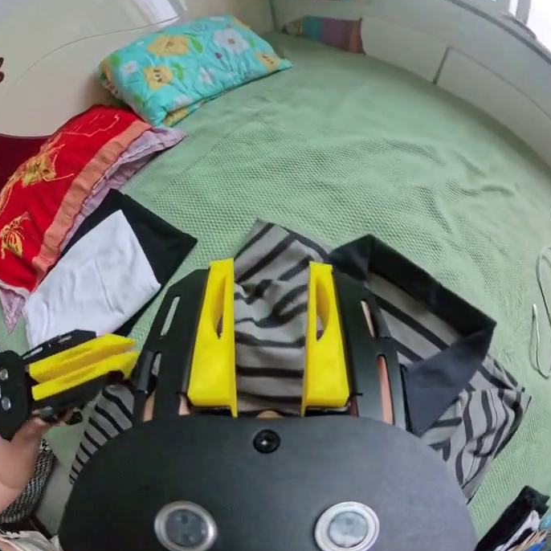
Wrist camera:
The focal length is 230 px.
Depth to the point at (373, 213), please. Measure in cm. Roughly is fine. Tell me briefly.
Approximately 32 cm.
What's the depth to the point at (341, 467) (cm)? Roughly is fine. Tell me briefly.
The camera is 4 cm from the point at (341, 467).
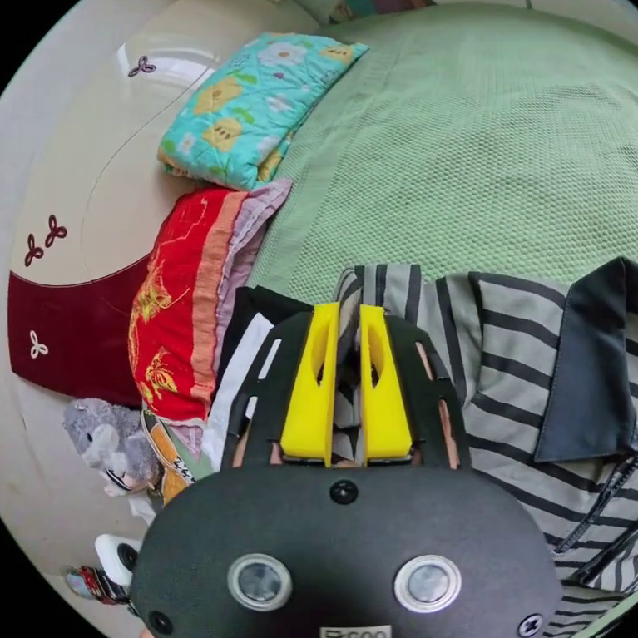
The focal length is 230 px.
Depth to the point at (178, 446), please. Measure in cm. Roughly is fine. Tell me briefly.
Approximately 52 cm.
What's the depth to the point at (494, 348) (cm)? Roughly is fine. Tell me briefly.
The camera is 15 cm from the point at (494, 348).
